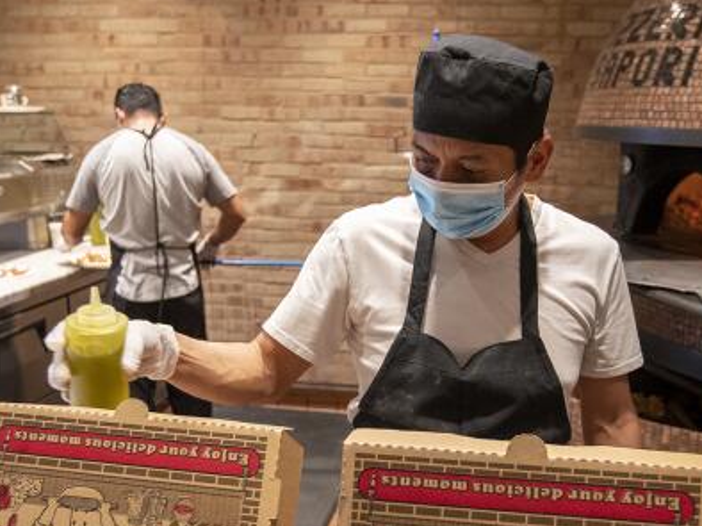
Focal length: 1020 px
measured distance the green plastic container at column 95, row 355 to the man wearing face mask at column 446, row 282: 0.54 m
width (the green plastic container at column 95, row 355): 0.06 m
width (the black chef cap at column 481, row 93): 0.18 m
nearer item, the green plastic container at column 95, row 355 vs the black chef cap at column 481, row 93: the green plastic container
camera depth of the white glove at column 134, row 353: 1.26 m
